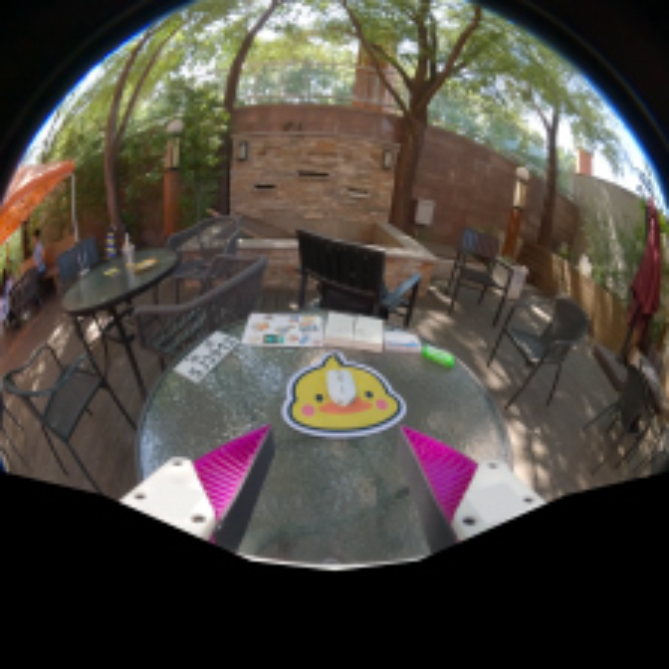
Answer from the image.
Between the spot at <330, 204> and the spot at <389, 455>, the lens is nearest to the spot at <389, 455>.
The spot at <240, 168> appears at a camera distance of 10.7 feet.
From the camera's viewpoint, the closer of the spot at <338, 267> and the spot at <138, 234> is the spot at <338, 267>.
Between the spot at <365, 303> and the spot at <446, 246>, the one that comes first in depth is the spot at <365, 303>.
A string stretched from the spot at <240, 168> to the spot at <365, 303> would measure 11.6 feet.
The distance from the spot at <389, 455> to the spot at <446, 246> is 15.7 feet.
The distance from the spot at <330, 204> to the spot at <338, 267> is 10.3 feet.
